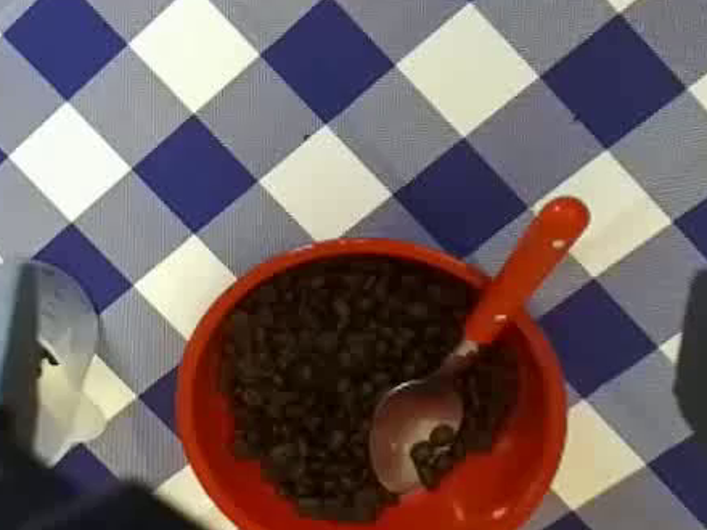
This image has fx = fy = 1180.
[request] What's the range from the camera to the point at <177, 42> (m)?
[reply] 0.521 m
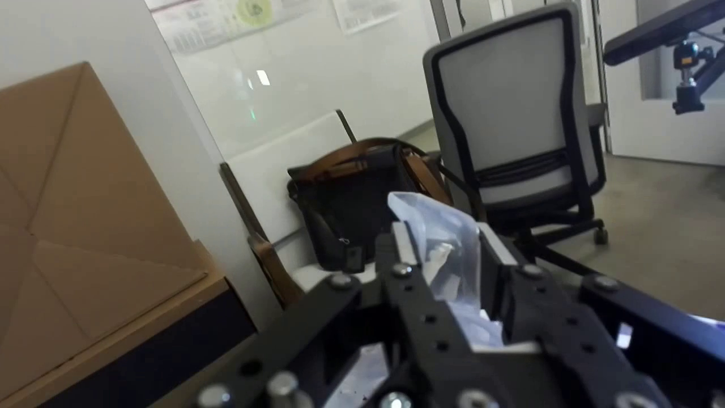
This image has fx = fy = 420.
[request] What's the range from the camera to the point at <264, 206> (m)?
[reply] 1.423 m
